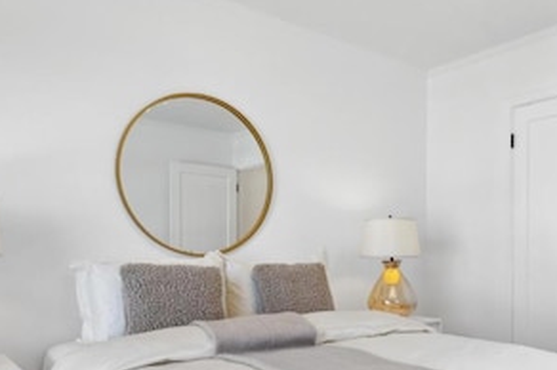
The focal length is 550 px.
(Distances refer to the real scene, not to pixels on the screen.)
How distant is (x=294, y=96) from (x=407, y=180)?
112 cm

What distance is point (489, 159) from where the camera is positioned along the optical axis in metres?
3.73

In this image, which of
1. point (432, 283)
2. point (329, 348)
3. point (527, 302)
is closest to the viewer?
point (329, 348)

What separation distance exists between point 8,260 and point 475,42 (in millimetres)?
3025

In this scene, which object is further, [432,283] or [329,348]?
[432,283]

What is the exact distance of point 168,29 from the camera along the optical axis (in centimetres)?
313

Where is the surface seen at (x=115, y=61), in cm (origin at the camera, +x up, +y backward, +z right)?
(59, -296, -78)

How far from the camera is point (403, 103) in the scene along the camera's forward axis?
414 cm

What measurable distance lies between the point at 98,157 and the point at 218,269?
32.0 inches

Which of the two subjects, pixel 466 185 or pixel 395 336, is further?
pixel 466 185

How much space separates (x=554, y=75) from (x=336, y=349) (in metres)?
2.40

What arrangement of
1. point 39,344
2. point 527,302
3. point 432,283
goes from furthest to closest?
point 432,283, point 527,302, point 39,344

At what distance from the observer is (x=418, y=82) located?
4249 millimetres

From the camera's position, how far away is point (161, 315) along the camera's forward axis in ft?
7.70

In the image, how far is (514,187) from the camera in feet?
11.6

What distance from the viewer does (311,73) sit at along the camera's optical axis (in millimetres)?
3667

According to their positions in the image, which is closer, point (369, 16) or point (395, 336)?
point (395, 336)

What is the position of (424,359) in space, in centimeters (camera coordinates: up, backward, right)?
(-63, -190, 53)

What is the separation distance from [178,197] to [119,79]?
2.12 ft

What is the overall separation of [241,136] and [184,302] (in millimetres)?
1205

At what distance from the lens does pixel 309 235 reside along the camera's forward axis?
3.53 metres

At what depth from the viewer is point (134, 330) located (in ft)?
7.54

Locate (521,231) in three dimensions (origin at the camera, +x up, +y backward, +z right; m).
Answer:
(-0.31, -3.46, 1.61)
